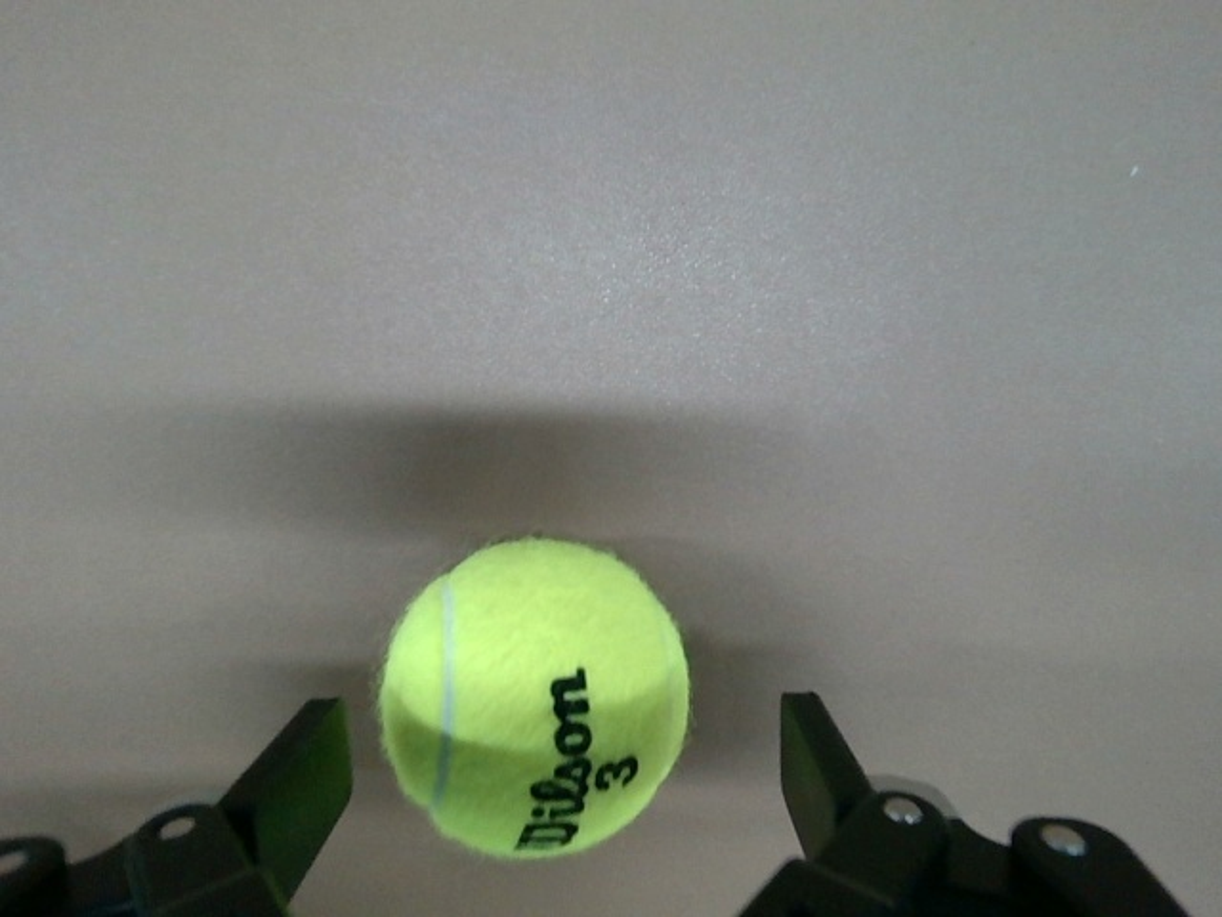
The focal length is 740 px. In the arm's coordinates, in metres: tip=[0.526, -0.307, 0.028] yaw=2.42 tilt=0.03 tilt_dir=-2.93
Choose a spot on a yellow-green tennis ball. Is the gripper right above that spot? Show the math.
Yellow-green tennis ball: at (531, 698)
Going straight down, the gripper lands at: (566, 730)
Error right in the image ≈ -0.005 m
Error up in the image ≈ 0.018 m
Image right, in the arm's axes = (cos(yaw), sin(yaw)) = (cos(2.42), sin(2.42)) = (-0.751, 0.661)
Image up, in the arm's axes = (-sin(yaw), cos(yaw)) = (-0.661, -0.751)
Move = error right × image right + error up × image up = -0.005 × (-0.751, 0.661) + 0.018 × (-0.661, -0.751) = (-0.008, -0.017) m
New position = tip + move = (0.526, -0.307) + (-0.008, -0.017) = (0.518, -0.324) m
Length of the move = √((-0.008)² + (-0.017)²) = 0.019 m
Lined up (within 0.02 m)? 0.019 < 0.02, so yes
